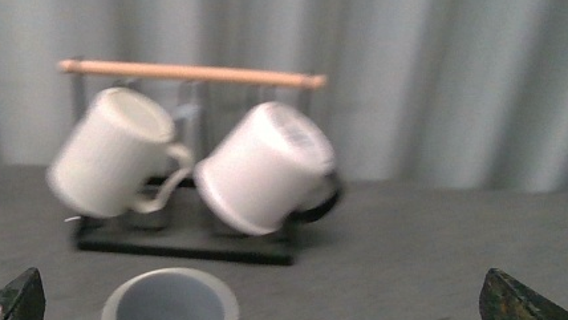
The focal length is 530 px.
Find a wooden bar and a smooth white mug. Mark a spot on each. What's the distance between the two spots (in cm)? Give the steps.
Wooden bar: pixel (116, 69), depth ≈ 51.2 cm
Smooth white mug: pixel (275, 160), depth ≈ 43.9 cm
Gap in the image plane ≈ 16.9 cm
Depth gap = 51.2 - 43.9 = 7.3 cm
Total distance = √(gap in the image plane² + depth gap²) = √(16.9² + 7.3²) = 18.4 cm
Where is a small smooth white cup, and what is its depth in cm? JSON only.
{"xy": [171, 319], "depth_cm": 40.2}
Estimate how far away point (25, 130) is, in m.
0.668
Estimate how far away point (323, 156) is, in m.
0.462
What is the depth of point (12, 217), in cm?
58.3
